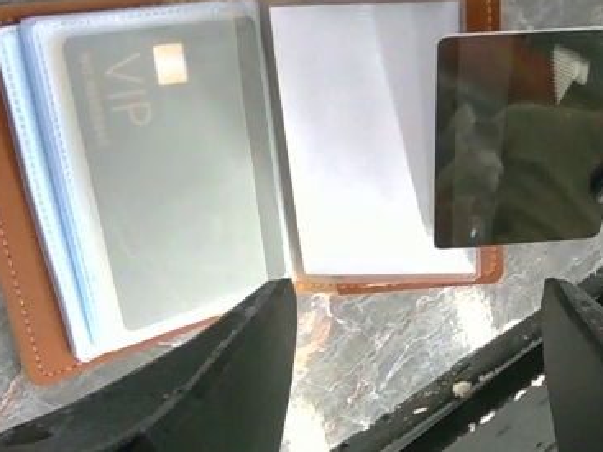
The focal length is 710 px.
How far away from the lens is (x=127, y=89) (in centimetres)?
21.1

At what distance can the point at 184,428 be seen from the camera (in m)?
0.083

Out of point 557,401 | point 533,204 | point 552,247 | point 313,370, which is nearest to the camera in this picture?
point 557,401

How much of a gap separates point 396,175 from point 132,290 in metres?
0.087

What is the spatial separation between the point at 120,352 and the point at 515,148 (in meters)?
0.130

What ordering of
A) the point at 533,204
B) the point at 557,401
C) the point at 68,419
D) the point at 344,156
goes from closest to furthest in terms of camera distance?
the point at 68,419, the point at 557,401, the point at 533,204, the point at 344,156

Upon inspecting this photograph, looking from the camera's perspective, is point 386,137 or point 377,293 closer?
point 386,137

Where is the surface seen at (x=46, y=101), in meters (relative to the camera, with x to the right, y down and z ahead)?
(-0.064, -0.032, 0.195)

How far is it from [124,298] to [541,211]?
5.01 inches

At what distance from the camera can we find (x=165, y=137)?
0.721 feet

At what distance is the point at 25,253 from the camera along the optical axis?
0.209 meters

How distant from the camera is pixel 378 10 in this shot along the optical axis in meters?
0.203

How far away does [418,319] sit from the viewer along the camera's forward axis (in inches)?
11.29

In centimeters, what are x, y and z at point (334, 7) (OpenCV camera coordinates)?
(1.0, -6.4, 20.7)

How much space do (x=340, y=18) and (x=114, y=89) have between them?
0.219 feet

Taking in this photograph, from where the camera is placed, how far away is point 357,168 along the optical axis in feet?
0.741

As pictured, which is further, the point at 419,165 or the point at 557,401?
the point at 419,165

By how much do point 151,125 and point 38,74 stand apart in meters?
0.035

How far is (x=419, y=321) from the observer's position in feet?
0.941

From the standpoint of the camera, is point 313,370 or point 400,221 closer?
point 400,221

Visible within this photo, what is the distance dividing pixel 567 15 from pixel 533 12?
0.067 feet

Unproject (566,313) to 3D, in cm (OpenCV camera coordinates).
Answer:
(4.5, 1.5, 11.7)

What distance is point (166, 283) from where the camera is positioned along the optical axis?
0.762 feet
